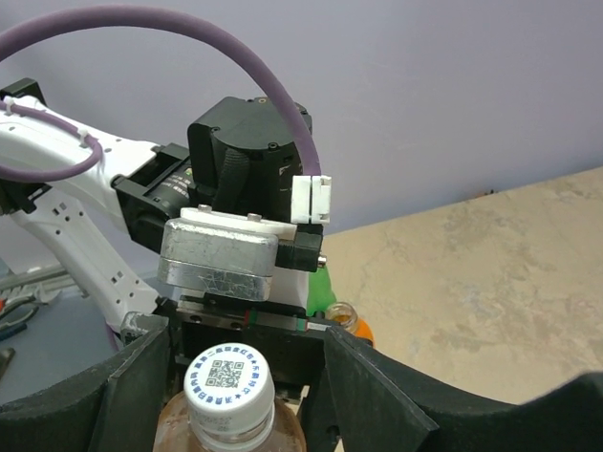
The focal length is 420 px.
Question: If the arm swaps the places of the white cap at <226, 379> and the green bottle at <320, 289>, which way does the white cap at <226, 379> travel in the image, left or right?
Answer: right

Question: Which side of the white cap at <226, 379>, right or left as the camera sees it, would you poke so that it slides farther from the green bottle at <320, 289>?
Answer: right

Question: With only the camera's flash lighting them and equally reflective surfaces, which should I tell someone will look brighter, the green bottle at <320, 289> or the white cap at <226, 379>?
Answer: the white cap

